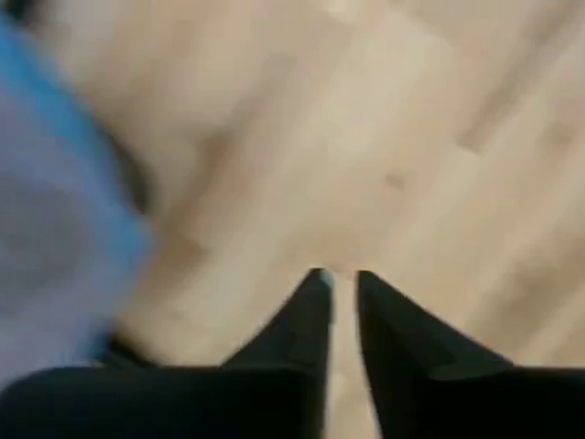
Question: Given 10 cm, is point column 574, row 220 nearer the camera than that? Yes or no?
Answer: No.

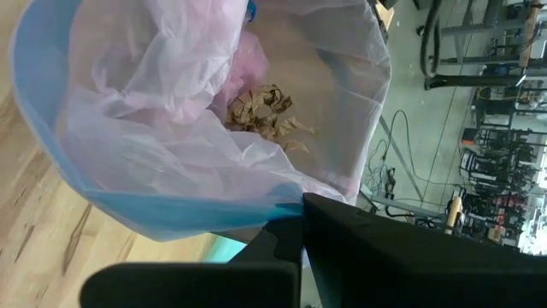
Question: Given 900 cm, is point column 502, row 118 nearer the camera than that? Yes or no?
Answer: Yes.

